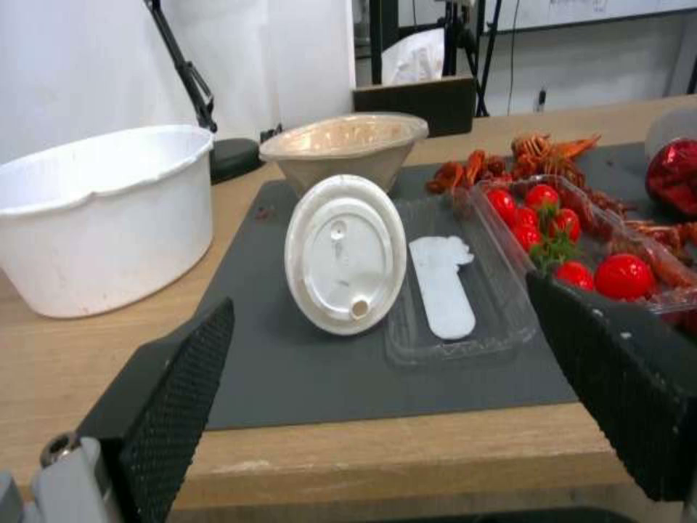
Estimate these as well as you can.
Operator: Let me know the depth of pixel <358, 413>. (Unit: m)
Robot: I'd estimate 0.220 meters.
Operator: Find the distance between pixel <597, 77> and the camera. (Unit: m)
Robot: 2.667 meters from the camera.
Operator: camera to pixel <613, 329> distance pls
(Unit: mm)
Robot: 83 millimeters or so.
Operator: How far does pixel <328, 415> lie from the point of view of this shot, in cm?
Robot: Around 22.2 centimeters.
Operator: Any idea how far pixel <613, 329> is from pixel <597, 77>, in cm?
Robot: Approximately 335.5 centimeters.
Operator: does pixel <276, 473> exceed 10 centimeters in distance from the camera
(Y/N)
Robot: Y
